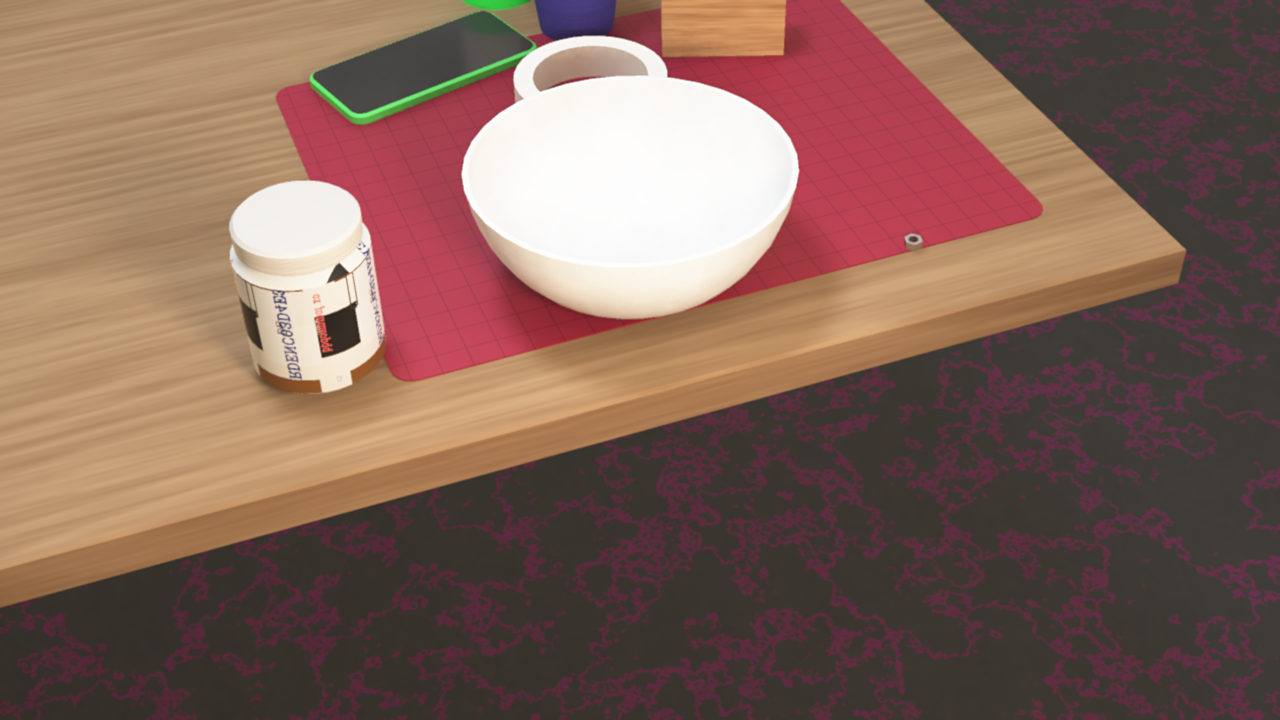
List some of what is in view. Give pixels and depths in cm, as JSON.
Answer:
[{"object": "bowl", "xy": [630, 192], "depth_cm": 100.2}, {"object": "phone", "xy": [421, 67], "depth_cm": 112.6}]

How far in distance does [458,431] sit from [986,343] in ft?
4.51

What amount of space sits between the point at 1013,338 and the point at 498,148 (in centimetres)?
130.8

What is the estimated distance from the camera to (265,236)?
836mm

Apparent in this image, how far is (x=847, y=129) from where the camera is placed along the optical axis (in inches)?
42.32

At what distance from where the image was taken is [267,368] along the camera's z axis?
88.0 centimetres

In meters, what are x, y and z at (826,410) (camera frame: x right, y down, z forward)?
(0.230, 0.062, 2.039)

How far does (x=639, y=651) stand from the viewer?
1.76 m

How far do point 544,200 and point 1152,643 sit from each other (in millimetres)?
1056

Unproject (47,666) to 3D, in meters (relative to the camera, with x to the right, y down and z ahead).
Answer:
(-0.629, 0.325, 1.758)

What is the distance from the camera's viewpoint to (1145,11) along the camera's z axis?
9.064 ft

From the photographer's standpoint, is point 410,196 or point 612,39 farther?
point 612,39

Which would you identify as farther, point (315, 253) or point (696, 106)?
point (696, 106)

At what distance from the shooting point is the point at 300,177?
1046mm

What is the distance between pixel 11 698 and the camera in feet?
5.67

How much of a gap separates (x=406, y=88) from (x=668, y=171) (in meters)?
0.21

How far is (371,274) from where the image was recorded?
0.87 metres

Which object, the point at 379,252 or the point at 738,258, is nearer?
the point at 738,258
